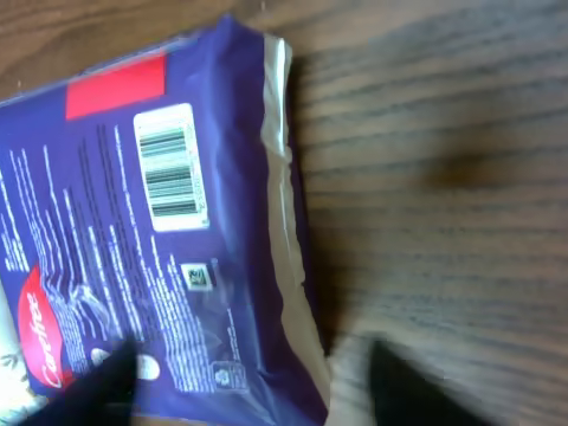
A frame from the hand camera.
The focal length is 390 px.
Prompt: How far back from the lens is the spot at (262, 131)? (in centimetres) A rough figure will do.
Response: 10 centimetres

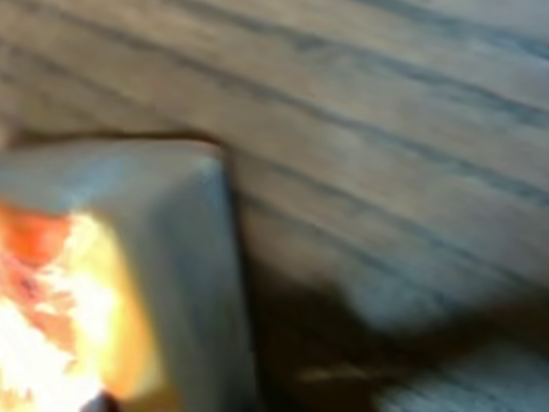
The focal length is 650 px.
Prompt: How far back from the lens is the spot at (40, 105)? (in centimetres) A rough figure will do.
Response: 10 centimetres

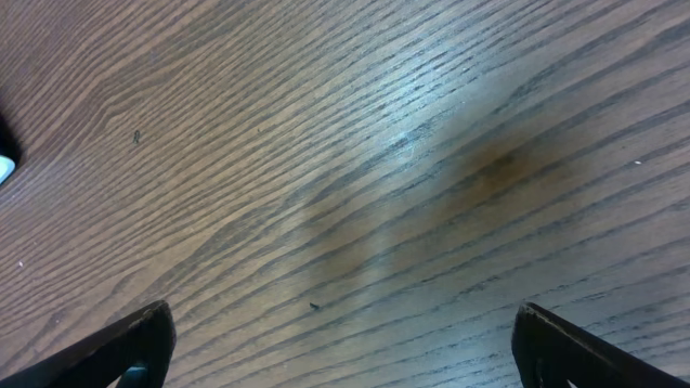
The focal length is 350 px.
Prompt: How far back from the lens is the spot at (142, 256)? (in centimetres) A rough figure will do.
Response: 20 centimetres

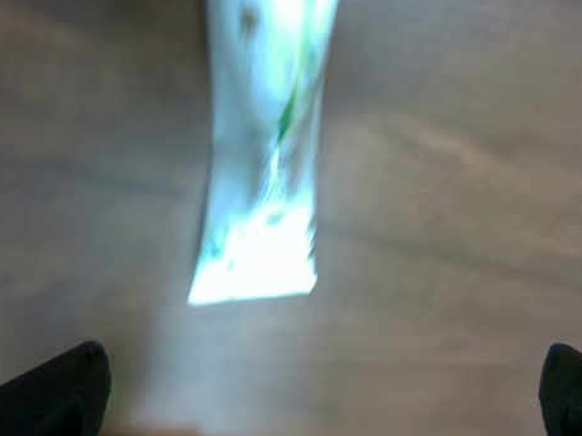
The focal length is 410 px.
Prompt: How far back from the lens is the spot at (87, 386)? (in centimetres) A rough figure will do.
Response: 9 centimetres

